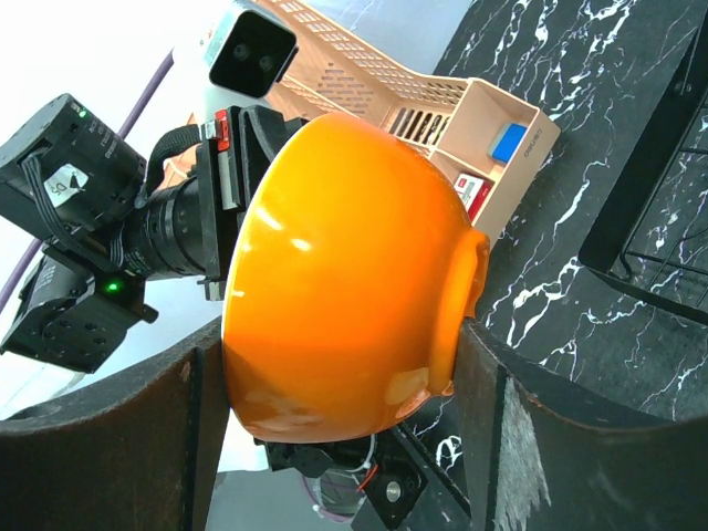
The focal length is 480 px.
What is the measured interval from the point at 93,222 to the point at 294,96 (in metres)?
0.461

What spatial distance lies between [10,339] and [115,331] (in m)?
0.059

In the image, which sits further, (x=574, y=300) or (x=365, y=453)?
(x=365, y=453)

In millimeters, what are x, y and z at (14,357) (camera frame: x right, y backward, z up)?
(-211, -302, -58)

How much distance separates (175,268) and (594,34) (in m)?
0.494

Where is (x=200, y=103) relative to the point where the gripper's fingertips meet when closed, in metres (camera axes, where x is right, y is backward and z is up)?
(-0.077, -0.103, 0.103)

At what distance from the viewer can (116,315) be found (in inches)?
11.53

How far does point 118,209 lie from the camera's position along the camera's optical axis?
0.265 meters

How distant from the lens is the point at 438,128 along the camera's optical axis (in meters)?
0.657

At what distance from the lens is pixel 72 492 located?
0.062 metres

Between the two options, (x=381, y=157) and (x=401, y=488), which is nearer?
(x=381, y=157)

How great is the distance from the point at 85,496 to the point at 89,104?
2.092 feet

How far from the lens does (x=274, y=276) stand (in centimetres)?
12.0

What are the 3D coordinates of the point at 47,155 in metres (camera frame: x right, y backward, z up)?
(-0.148, -0.235, 0.053)

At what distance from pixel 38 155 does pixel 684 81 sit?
41.4cm

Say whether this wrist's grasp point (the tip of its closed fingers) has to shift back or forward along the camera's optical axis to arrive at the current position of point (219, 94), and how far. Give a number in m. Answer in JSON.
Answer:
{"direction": "forward", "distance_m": 0.102}

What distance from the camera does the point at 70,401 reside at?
3.30 inches

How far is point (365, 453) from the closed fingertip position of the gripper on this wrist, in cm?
42.6

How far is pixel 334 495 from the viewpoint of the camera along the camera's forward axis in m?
0.577

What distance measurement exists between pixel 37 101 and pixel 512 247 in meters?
0.566

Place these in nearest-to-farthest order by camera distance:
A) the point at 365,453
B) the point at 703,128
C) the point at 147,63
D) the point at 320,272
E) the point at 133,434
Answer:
the point at 133,434
the point at 320,272
the point at 703,128
the point at 365,453
the point at 147,63

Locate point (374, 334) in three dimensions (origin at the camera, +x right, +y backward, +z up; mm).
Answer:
(5, -124, -18)

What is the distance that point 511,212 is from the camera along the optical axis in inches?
20.05

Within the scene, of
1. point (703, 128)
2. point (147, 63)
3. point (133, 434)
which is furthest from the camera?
point (147, 63)

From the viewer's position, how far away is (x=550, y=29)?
0.559m

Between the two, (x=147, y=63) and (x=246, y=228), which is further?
(x=147, y=63)

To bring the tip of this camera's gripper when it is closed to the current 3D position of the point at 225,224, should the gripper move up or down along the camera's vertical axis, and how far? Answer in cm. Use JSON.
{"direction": "up", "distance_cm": 4.0}
